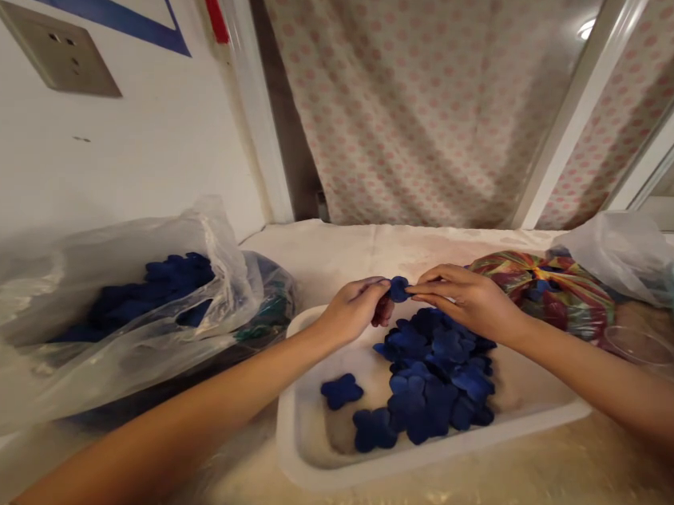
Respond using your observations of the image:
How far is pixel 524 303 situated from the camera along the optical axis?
32.0 cm

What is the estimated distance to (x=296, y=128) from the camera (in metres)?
0.757

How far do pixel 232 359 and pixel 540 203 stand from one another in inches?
34.10

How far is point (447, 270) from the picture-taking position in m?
0.240

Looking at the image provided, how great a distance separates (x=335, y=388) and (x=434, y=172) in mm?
815

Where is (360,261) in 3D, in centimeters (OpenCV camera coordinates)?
(5.6, 2.8, 57.2)

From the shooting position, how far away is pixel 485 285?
212 mm

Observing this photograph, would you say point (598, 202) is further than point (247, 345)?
Yes

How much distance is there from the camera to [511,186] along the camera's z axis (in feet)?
2.395

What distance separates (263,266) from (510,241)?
2.115ft

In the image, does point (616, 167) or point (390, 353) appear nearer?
point (390, 353)

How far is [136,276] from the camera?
0.441 meters

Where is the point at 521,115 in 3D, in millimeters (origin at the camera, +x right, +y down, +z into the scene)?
(498, -497, 581)

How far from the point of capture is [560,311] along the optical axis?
28.5cm

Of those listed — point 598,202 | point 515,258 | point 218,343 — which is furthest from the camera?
point 598,202

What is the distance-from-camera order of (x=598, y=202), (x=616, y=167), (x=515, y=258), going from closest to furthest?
(x=515, y=258) → (x=616, y=167) → (x=598, y=202)

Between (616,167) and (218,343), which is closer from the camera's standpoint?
(218,343)

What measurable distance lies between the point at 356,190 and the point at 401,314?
2.037 feet

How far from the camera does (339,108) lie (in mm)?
678

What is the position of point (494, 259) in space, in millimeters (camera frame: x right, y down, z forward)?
(274, 17, 391)

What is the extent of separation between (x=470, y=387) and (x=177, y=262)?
18.22 inches

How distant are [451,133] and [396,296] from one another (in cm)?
71.8

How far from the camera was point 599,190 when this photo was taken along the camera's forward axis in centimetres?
69.5
